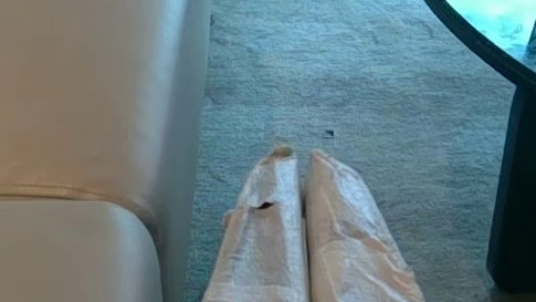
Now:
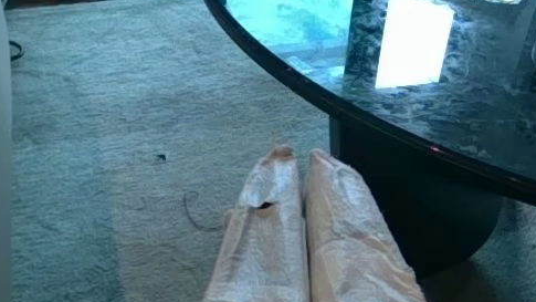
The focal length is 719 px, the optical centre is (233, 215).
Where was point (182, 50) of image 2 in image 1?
[362, 38]
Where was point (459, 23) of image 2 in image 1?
out of view
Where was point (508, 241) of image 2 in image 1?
out of view
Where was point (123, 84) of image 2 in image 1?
[301, 62]
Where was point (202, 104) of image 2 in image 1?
[375, 91]
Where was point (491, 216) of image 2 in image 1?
out of view
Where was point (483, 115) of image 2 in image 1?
out of view
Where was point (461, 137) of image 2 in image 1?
out of view
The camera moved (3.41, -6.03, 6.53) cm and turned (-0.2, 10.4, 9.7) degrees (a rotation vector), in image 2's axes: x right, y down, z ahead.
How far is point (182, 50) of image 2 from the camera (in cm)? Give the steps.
Same point in image 1: (362, 38)
Lens distortion: small
Corrected for the turn = (362, 38) rotated by (0.2, -10.4, -9.7) degrees = (199, 29)
Shift in y = 29 - 50 = -21 px
Pixels from centre = 29 - 215 = -186 px
Depth = (focal length · move down - pixels from centre · move ahead) / shift = (719 · (-6.03) - (-186) · 6.53) / (-21) = (-4335.57 - (-1214.58)) / (-21) = -3120.99 / (-21) = 148.6 cm
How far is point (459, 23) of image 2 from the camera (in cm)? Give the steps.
Same point in image 1: out of view, so can't triangulate
Depth by eye ≈ 65.4 cm
